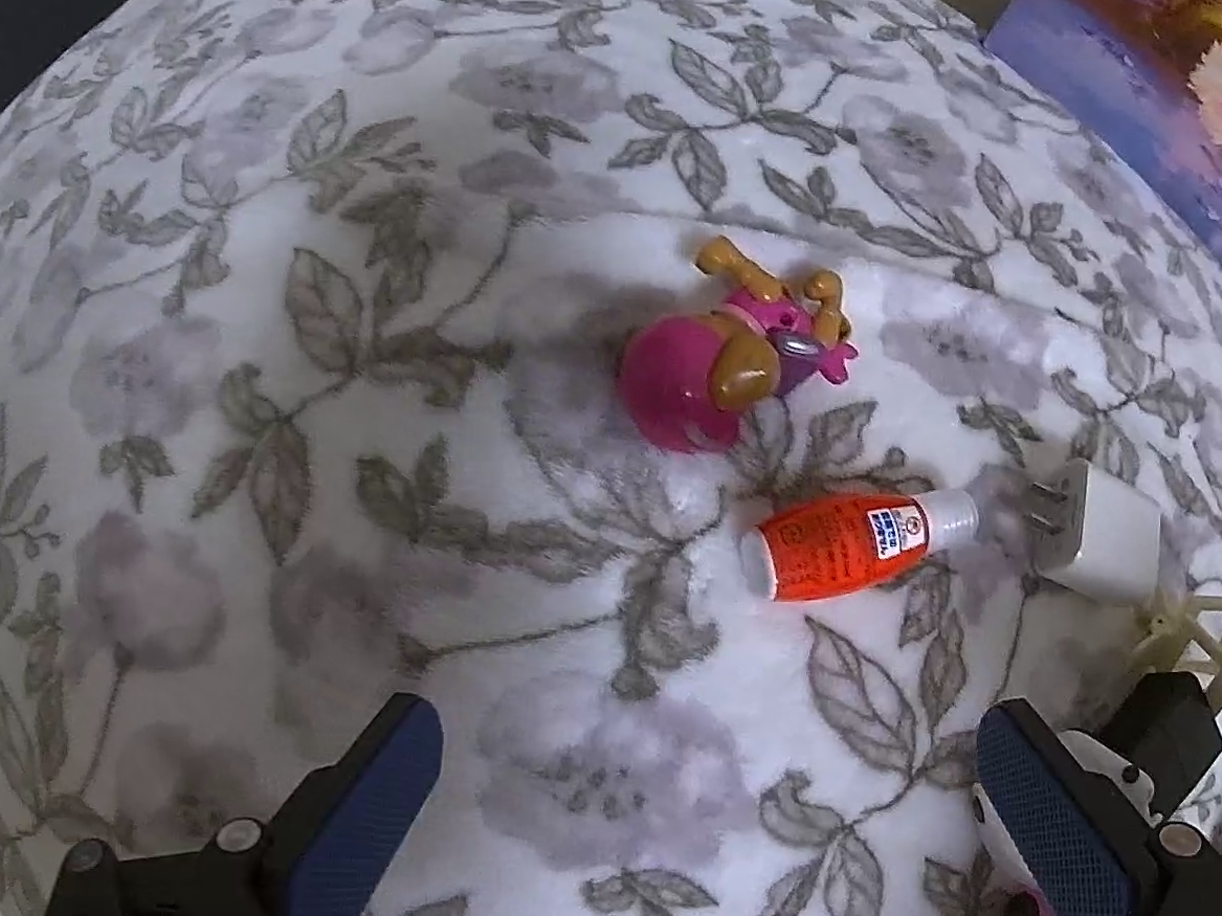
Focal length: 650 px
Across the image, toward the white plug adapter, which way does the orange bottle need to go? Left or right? right
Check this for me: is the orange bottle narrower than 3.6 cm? yes
